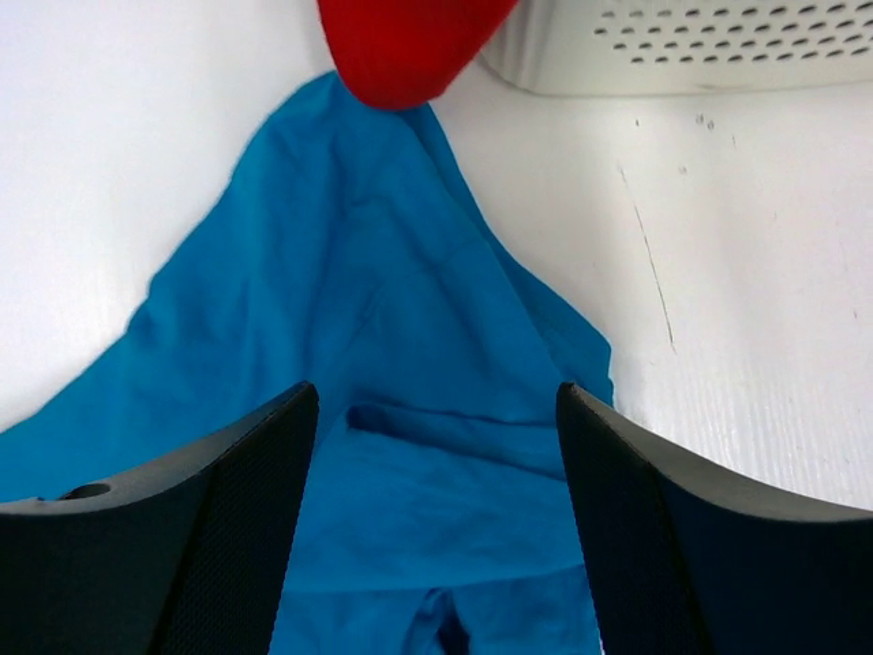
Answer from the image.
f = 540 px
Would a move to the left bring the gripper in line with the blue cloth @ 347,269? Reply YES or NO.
YES
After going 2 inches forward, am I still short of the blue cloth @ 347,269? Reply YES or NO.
YES
